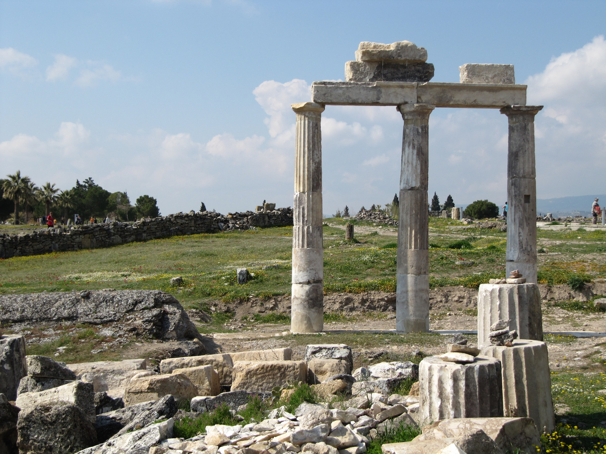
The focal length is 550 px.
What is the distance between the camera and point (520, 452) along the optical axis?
17.6 feet

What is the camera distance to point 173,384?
7590mm

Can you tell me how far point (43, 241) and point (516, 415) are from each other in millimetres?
28359

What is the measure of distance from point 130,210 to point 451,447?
224 feet

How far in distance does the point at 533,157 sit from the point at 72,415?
1177 centimetres

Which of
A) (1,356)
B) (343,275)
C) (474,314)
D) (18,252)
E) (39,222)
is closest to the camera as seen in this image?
(1,356)

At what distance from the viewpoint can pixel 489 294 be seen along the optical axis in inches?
318

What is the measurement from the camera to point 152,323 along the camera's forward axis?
12.0 metres

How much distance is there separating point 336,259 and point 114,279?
8.31m

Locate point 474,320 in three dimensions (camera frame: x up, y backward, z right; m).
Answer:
(-2.67, -15.74, 4.87)

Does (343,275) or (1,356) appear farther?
(343,275)

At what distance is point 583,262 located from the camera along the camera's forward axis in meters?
19.0

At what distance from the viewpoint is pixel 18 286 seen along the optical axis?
1867 centimetres

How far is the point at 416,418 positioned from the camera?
6211mm

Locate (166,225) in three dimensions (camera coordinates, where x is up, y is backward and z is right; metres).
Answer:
(0.11, -32.59, -8.03)

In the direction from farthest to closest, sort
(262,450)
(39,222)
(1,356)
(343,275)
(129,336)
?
1. (39,222)
2. (343,275)
3. (129,336)
4. (1,356)
5. (262,450)

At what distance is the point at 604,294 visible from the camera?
53.4 ft

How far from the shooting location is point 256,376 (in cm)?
796

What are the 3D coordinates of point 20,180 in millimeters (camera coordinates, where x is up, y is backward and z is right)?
(4994, -58844, -30074)

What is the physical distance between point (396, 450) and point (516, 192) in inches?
400

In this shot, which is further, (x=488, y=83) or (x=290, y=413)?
(x=488, y=83)

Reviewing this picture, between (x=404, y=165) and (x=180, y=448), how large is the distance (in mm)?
9315

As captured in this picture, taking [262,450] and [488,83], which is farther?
[488,83]
